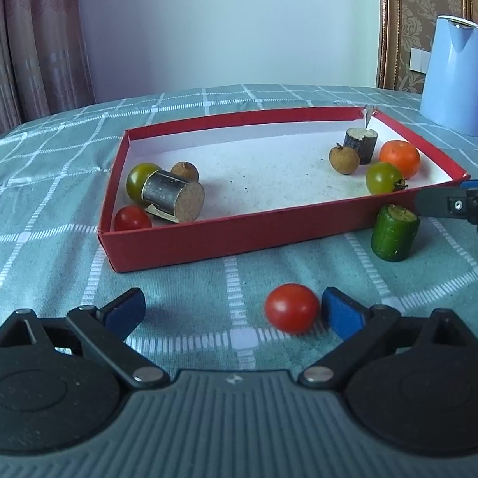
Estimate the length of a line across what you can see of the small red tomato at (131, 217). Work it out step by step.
True size ≈ 2.4 cm
Opposite edges: (113, 220), (148, 215)
Apparent size = √((148 − 113)² + (220 − 215)²) = 35 px
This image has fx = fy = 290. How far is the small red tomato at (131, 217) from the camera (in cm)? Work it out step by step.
Depth = focal length × true size ÷ apparent size = 290 × 2.4 ÷ 35 = 19.9 cm
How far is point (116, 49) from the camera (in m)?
1.01
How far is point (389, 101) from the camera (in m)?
0.53
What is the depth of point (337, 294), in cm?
12.8
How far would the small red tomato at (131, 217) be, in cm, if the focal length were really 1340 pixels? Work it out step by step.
Depth = focal length × true size ÷ apparent size = 1340 × 2.4 ÷ 35 = 91.9 cm
